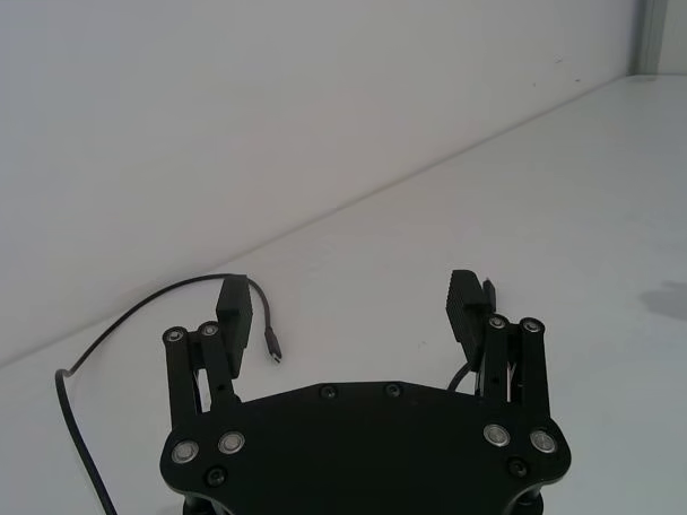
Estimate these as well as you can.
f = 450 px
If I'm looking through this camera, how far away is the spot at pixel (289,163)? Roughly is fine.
Approximately 0.52 metres

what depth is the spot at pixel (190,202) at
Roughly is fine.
Approximately 0.47 metres

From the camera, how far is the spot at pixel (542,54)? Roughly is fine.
Approximately 0.72 metres

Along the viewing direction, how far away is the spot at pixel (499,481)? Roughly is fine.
Approximately 0.11 metres

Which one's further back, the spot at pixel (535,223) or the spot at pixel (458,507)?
The spot at pixel (535,223)

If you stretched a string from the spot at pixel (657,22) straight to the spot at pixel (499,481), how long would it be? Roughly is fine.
Approximately 0.94 metres

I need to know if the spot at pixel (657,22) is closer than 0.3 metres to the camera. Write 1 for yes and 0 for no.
0

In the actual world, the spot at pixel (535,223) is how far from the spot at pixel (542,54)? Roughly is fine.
Approximately 0.41 metres

